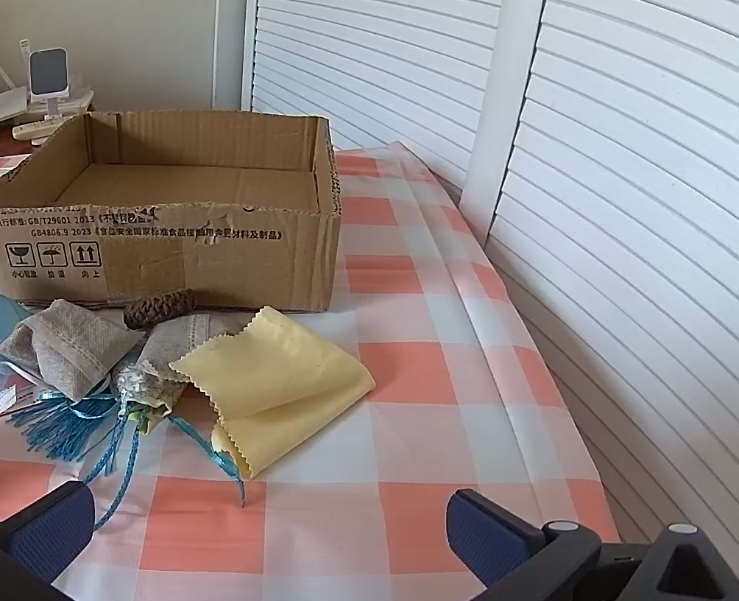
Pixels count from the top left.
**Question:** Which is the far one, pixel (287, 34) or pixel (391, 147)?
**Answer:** Pixel (287, 34).

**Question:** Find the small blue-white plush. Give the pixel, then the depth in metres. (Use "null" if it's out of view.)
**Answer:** null

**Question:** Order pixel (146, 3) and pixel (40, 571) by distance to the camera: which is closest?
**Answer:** Pixel (40, 571).

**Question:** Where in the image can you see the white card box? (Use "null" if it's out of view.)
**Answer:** null

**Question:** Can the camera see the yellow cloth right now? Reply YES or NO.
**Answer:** YES.

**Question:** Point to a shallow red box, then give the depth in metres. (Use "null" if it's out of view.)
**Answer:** null

